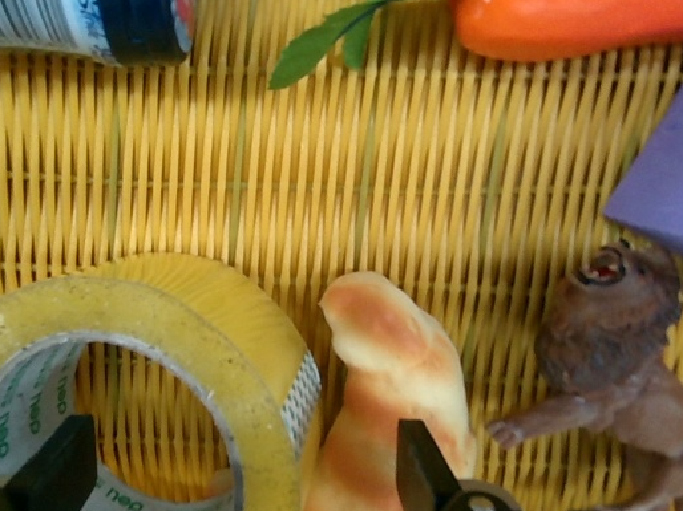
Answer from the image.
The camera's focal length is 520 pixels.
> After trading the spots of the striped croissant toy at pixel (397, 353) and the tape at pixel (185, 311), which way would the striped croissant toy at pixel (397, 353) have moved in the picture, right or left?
Left.
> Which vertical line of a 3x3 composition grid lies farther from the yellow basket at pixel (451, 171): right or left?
Left.
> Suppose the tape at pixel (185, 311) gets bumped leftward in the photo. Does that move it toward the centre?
No.
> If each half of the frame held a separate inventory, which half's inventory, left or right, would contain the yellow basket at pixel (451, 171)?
Right.
